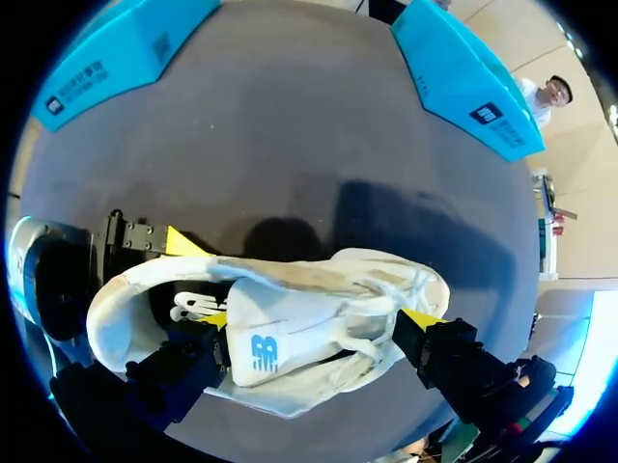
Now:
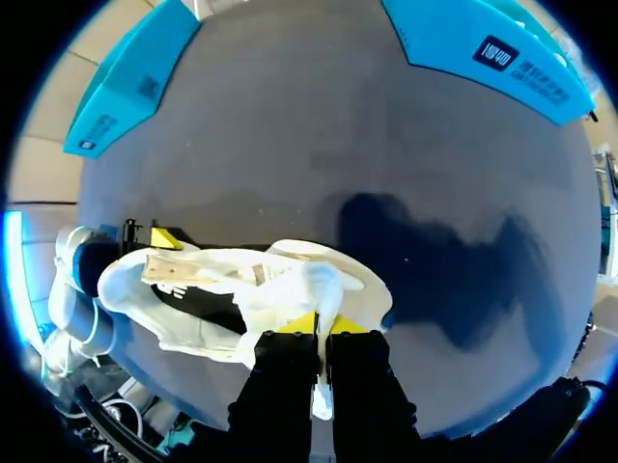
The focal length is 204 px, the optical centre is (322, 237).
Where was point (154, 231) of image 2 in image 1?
[171, 232]
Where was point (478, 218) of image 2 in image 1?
[465, 231]
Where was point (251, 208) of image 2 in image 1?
[306, 215]
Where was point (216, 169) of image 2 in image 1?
[257, 164]
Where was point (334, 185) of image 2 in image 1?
[383, 201]
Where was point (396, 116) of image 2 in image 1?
[418, 150]
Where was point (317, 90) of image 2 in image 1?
[362, 112]
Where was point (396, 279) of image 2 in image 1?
hidden
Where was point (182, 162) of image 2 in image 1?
[201, 147]
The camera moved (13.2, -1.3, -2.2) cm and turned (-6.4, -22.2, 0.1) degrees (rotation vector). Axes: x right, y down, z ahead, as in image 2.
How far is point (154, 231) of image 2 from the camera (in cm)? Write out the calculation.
Same point in image 1: (171, 232)
Lens distortion: too large to triangulate
Depth: about 17.2 cm
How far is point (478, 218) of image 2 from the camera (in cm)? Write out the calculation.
Same point in image 1: (465, 231)
Lens distortion: too large to triangulate
Depth: about 17.5 cm
